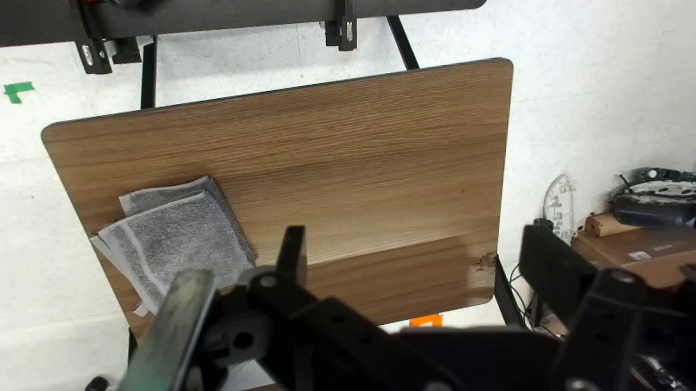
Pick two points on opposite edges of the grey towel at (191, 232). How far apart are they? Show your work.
Actual span ≈ 17.2 cm
Edges: (118, 269), (232, 212)
Span in the image = √((232 − 118)² + (269 − 212)²) = 127 px
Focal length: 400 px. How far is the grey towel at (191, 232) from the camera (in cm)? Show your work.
Distance = focal length × actual span / span in the image = 400 × 17.2 / 127 = 54.2 cm
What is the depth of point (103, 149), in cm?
50.3
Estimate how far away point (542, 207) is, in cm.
143.2
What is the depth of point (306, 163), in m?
0.56
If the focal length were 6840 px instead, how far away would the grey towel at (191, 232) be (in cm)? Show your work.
Distance = focal length × actual span / span in the image = 6840 × 17.2 / 127 = 926.4 cm
